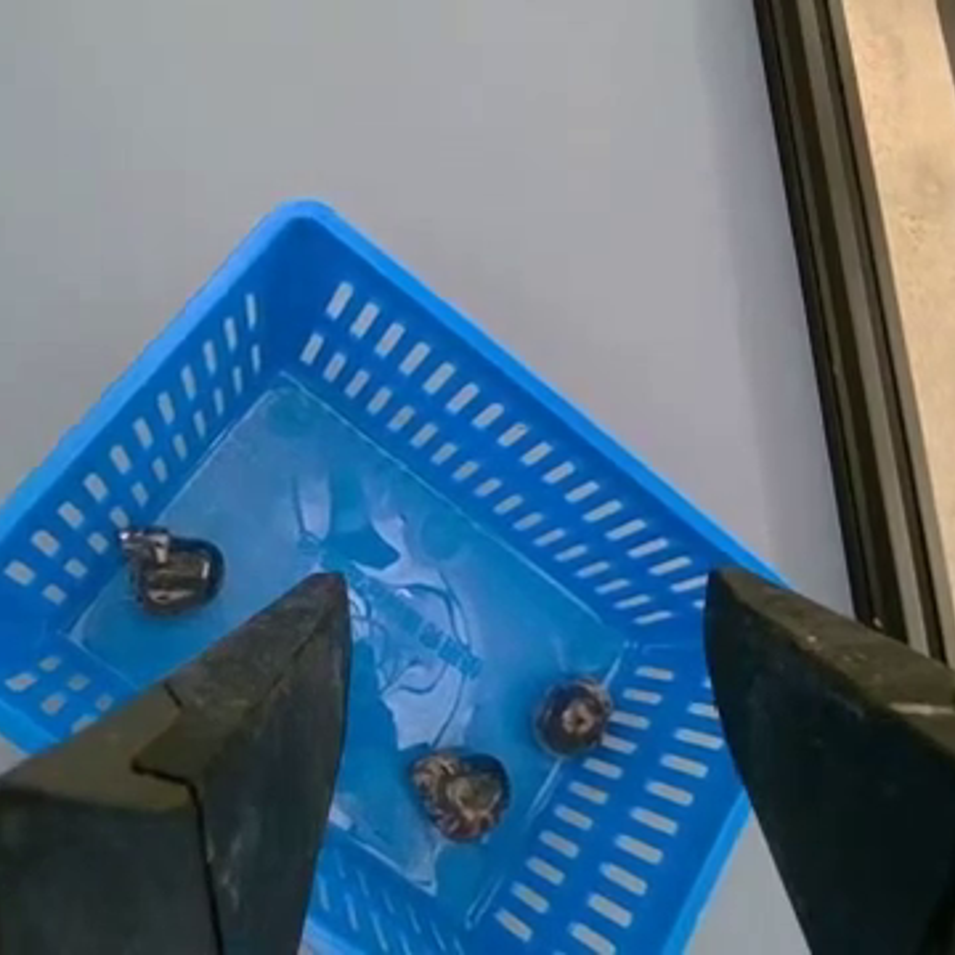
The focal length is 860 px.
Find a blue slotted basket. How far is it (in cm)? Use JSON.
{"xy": [258, 348], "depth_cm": 20.0}
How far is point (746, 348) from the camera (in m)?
0.272
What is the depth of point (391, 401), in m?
0.213
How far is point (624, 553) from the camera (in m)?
0.208
